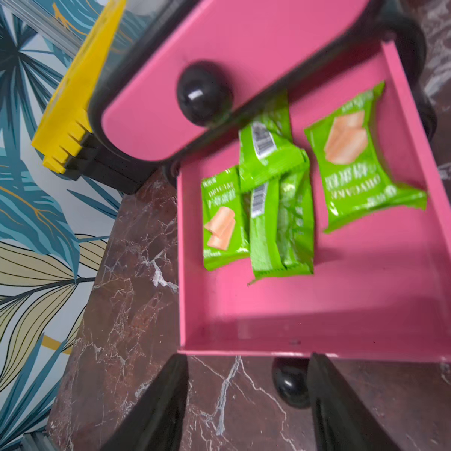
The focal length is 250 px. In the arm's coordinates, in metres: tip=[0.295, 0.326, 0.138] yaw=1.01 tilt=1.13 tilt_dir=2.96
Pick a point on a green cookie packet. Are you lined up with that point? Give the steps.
Green cookie packet: pixel (359, 186)
Going straight down, the gripper lands at: (356, 375)
Offset right in the picture ≈ 0.045 m
Offset up in the picture ≈ 0.084 m
Picture right, in the arm's axes = (cos(yaw), sin(yaw)) = (cos(1.01), sin(1.01)) = (0.532, 0.847)
Picture up, in the arm's axes = (-sin(yaw), cos(yaw)) = (-0.847, 0.532)
Move = offset right × picture right + offset up × picture up = 0.045 × (0.532, 0.847) + 0.084 × (-0.847, 0.532) = (-0.047, 0.083) m
New position = tip + move = (0.295, 0.326) + (-0.047, 0.083) = (0.248, 0.409) m
Distance to move = √((-0.047)² + 0.083²) = 0.095 m
Lined up (within 0.02 m)? 0.095 ≥ 0.02, so no
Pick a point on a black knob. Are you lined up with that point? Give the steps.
Black knob: pixel (203, 88)
Going straight down, the gripper lands at: (356, 375)
Offset right in the picture ≈ 0.003 m
Offset up in the picture ≈ 0.110 m
Picture right, in the arm's axes = (cos(yaw), sin(yaw)) = (cos(1.01), sin(1.01)) = (0.532, 0.847)
Picture up, in the arm's axes = (-sin(yaw), cos(yaw)) = (-0.847, 0.532)
Move = offset right × picture right + offset up × picture up = 0.003 × (0.532, 0.847) + 0.110 × (-0.847, 0.532) = (-0.092, 0.061) m
New position = tip + move = (0.295, 0.326) + (-0.092, 0.061) = (0.203, 0.387) m
Distance to move = √((-0.092)² + 0.061²) = 0.110 m
Lined up (within 0.02 m)? 0.110 ≥ 0.02, so no
